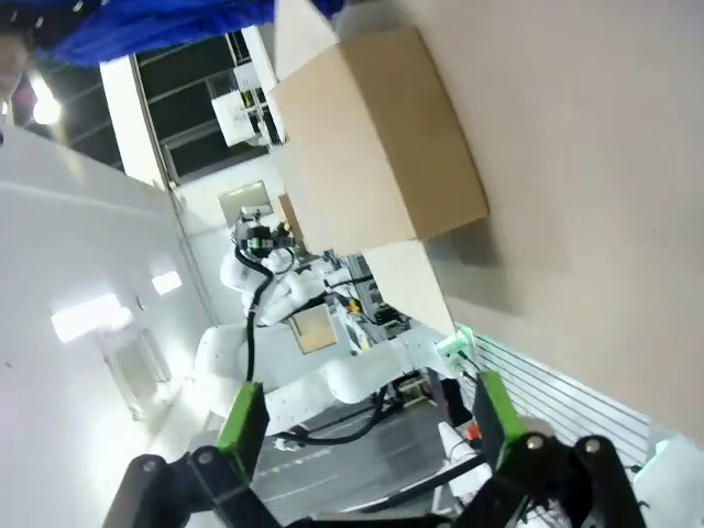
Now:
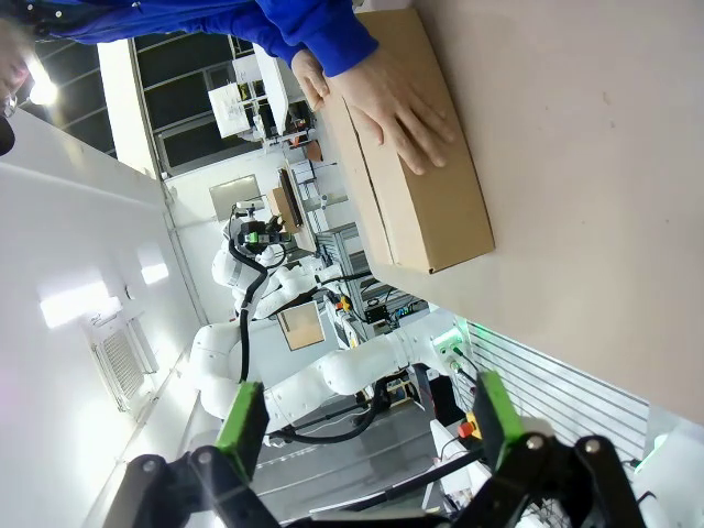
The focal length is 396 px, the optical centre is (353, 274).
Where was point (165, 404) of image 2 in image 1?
[180, 412]
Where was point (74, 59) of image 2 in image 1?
[76, 76]
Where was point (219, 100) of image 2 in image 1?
[223, 108]
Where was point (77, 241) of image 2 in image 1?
[87, 255]
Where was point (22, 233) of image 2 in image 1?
[31, 250]
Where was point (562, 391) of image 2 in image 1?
[565, 394]
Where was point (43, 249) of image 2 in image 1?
[53, 264]
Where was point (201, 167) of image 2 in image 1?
[209, 175]
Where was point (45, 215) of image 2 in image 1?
[54, 230]
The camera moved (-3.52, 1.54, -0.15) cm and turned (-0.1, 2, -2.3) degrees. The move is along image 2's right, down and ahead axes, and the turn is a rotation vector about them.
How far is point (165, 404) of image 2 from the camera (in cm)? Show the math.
Match in image 1: (180, 412)
Lens distortion: too large to triangulate
Depth: about 362.3 cm
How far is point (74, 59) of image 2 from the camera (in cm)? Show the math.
Match in image 1: (76, 76)
Lens distortion: too large to triangulate
Depth: about 439.7 cm
